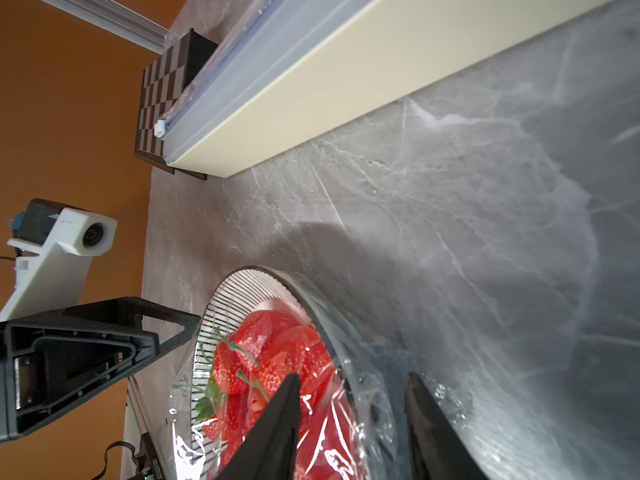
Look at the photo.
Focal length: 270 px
Please report the distance between the fingertips and the plastic wrap seen at x=296, y=335.
6.6 centimeters
